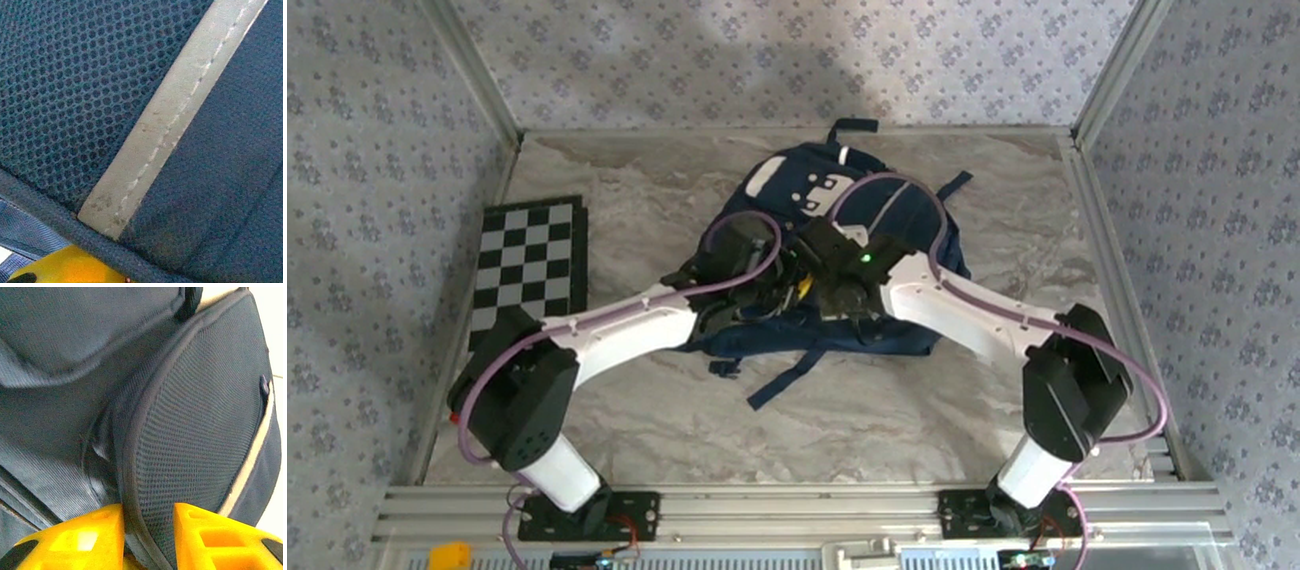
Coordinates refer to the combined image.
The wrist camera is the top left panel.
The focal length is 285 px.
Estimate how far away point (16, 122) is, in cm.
7.7
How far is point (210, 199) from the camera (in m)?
0.07
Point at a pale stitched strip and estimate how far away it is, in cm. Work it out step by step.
Location: (183, 98)
Edge pixels: (165, 76), (204, 100)
Size in the image = sqrt((204 - 165)^2 + (100 - 76)^2) = 46 px
Physical size: about 1.2 cm
Distance = focal length * physical size / size in the image = 285 * 1.2 / 46 = 7.4 cm
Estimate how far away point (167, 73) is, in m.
0.07
